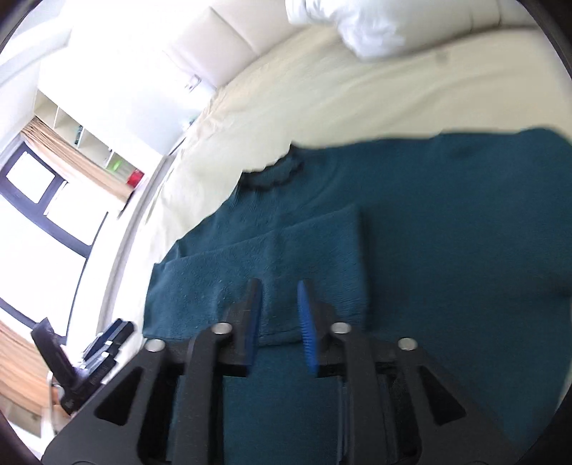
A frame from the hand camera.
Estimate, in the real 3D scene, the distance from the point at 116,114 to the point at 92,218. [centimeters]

roughly 107.3 cm

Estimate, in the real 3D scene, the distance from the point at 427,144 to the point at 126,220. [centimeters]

roughly 171.0 cm

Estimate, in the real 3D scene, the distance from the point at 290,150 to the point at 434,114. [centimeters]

roughly 18.3 cm

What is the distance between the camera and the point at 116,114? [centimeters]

roughly 120.7 cm

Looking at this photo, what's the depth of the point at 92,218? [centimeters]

roughly 163.6 cm

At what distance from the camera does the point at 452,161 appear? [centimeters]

roughly 13.5 cm

